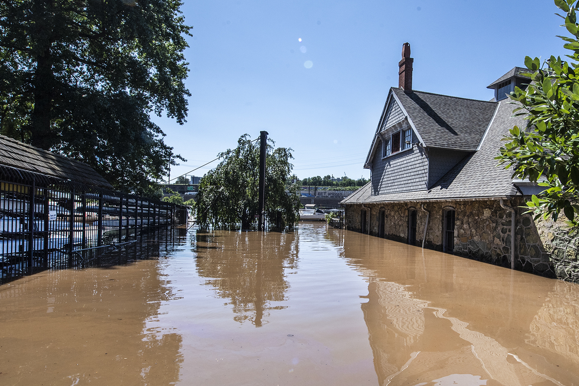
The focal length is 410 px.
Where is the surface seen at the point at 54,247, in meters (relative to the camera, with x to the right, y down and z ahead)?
(-6.44, 1.58, 13.04)

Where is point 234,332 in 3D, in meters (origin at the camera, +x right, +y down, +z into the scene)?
(-0.66, 1.81, 5.47)

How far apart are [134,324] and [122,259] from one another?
7452mm

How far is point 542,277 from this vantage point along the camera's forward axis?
925 centimetres

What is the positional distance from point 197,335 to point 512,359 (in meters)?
3.82

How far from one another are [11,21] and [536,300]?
21906 millimetres

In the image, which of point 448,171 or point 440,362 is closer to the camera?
point 440,362

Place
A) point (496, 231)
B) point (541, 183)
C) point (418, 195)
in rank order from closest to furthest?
point (541, 183) < point (496, 231) < point (418, 195)

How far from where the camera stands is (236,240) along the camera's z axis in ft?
63.8

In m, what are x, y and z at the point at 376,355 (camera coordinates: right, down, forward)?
(1.02, 1.86, 4.54)

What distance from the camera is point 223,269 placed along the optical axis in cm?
1093

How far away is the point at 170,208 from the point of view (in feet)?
90.2

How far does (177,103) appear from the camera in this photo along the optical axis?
2337cm

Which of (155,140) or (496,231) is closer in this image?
(496,231)

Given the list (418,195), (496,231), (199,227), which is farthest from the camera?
(199,227)

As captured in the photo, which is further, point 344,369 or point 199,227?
point 199,227

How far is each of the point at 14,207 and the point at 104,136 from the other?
10.1m

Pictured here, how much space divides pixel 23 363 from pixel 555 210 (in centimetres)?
521

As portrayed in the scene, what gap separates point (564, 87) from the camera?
266cm

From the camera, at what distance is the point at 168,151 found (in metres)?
23.8

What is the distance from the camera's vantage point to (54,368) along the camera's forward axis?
442 centimetres

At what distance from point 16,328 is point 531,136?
6344 mm

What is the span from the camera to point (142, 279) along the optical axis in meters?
9.45
